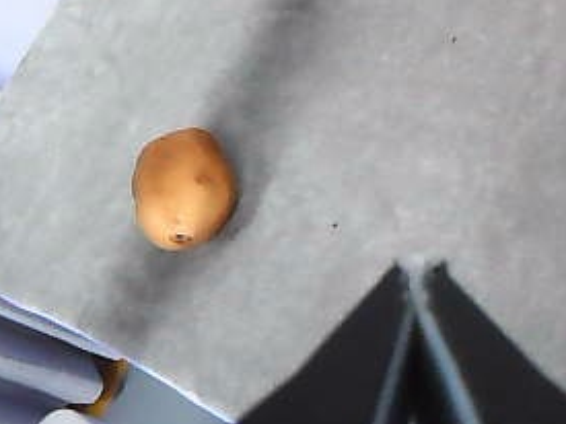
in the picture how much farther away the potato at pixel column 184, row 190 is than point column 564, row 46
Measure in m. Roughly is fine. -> 0.11 metres behind.
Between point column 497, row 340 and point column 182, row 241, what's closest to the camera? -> Point column 497, row 340, I think.
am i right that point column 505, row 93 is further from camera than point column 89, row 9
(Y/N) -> N
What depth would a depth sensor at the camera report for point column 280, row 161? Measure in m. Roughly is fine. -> Close to 0.62 metres.
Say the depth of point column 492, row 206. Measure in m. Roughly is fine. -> The depth is 0.48 metres.
